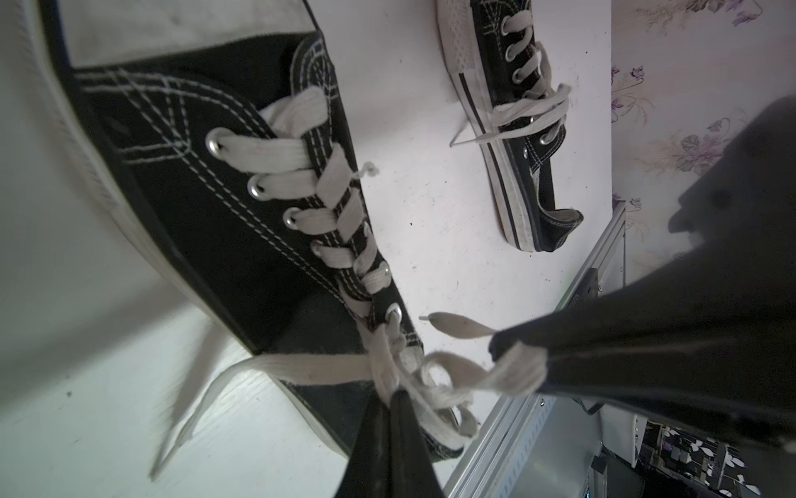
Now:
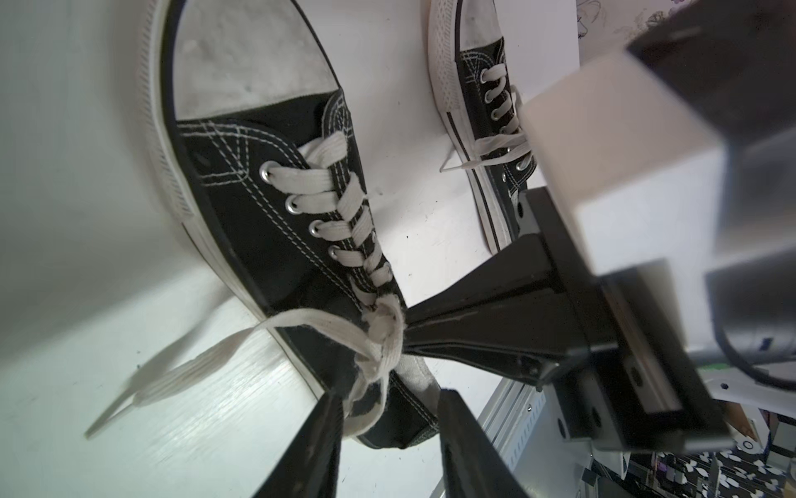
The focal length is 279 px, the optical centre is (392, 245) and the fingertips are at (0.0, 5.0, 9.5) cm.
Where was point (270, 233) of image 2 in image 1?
[229, 226]
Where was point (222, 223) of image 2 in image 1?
[159, 214]
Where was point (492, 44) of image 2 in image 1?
out of view
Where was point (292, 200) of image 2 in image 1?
[256, 182]
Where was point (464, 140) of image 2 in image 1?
[479, 108]
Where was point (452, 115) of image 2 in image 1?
[466, 77]
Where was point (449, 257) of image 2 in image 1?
[459, 246]
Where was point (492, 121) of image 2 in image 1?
[514, 84]
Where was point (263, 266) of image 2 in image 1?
[223, 267]
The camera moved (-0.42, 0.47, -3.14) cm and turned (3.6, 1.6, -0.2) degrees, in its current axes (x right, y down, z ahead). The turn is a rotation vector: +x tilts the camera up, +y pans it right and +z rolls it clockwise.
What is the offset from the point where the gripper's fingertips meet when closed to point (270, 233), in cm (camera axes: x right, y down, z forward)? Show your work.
Same point in image 1: (229, 226)
Lens distortion: small
Without the rotation = (229, 226) rotated by (-3.6, -1.6, 0.2) degrees = (219, 243)
Disparity in x = 219 − 270 = -51 px
Pixels from centre = 219 − 392 = -173 px
Depth = (focal length × move right − pixels from centre × move ahead) ÷ disparity = (279 × (-0.42) − (-173) × (-3.14)) ÷ (-51) = (-117.18 − 543.22) ÷ (-51) = -660.4 ÷ (-51) = 12.9 cm
Right of the camera = (x − centre x) × depth ÷ focal length = (270 − 392) × 12.9 ÷ 279 = -5.6 cm
Down from the camera = (y − centre y) × depth ÷ focal length = (233 − 245) × 12.9 ÷ 279 = -0.6 cm
From the fingertips = (right, down, depth) − fingertips = (-5.6, -0.6, 12.9) − (0.0, 5.0, 9.5) = (-5.6, -5.6, 3.4) cm
Would closing now pinch that exact spot? no
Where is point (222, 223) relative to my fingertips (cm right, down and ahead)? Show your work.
Same point in image 1: (159, 214)
Lens distortion: small
Without the rotation = (159, 214) rotated by (-3.6, -1.6, 0.2) degrees = (147, 230)
Disparity in x = 147 − 222 = -75 px
Pixels from centre = 147 − 392 = -245 px
Depth = (focal length × move right − pixels from centre × move ahead) ÷ disparity = (279 × (-0.42) − (-245) × (-3.14)) ÷ (-75) = (-117.18 − 769.3) ÷ (-75) = -886.48 ÷ (-75) = 11.8 cm
Right of the camera = (x − centre x) × depth ÷ focal length = (222 − 392) × 11.8 ÷ 279 = -7.2 cm
Down from the camera = (y − centre y) × depth ÷ focal length = (223 − 245) × 11.8 ÷ 279 = -0.9 cm
From the fingertips = (right, down, depth) − fingertips = (-7.2, -0.9, 11.8) − (0.0, 5.0, 9.5) = (-7.2, -5.9, 2.3) cm
Would closing now pinch that exact spot? no
